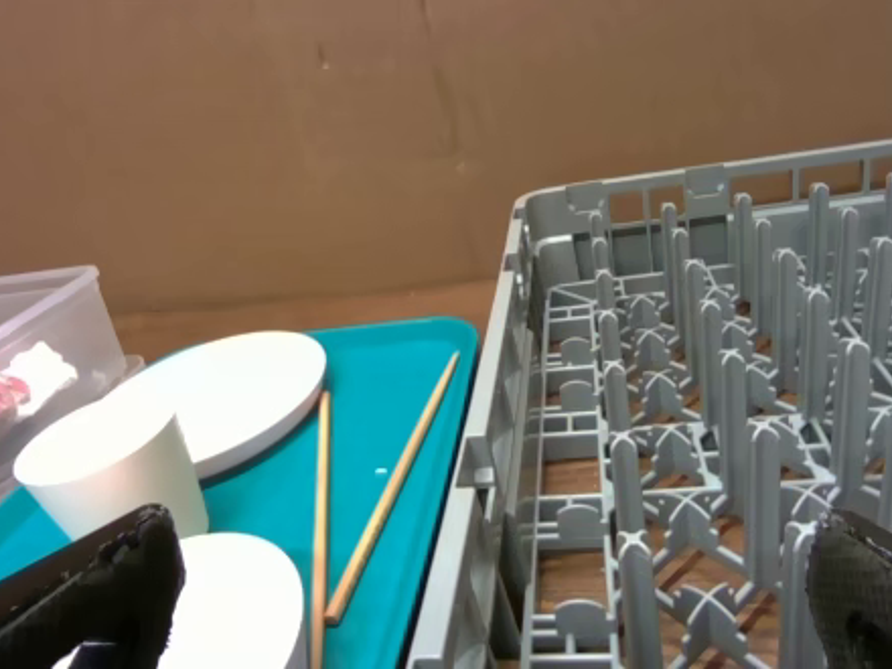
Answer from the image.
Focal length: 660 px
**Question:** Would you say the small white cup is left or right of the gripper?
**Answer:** left

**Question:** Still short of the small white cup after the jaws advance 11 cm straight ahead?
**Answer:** yes

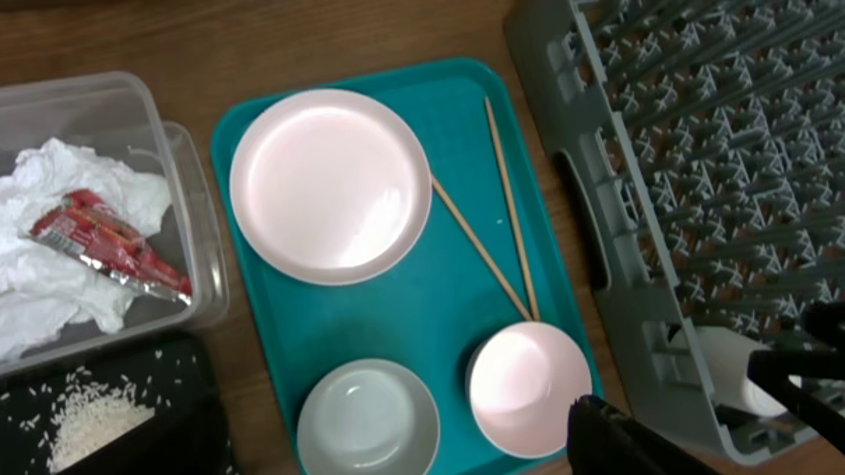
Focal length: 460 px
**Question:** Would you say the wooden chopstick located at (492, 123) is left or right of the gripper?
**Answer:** right

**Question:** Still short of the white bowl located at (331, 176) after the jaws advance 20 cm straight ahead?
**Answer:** yes

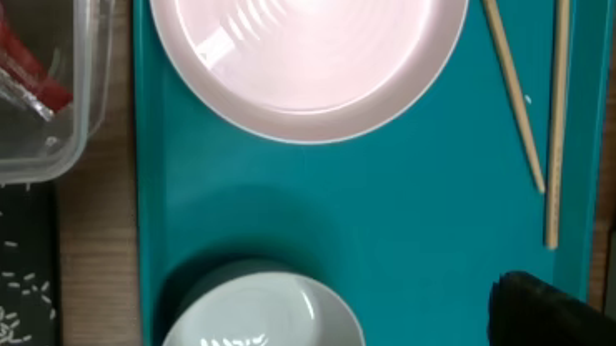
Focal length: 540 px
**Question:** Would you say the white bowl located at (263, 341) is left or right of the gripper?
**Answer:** right

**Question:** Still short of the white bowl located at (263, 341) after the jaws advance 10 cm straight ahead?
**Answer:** yes

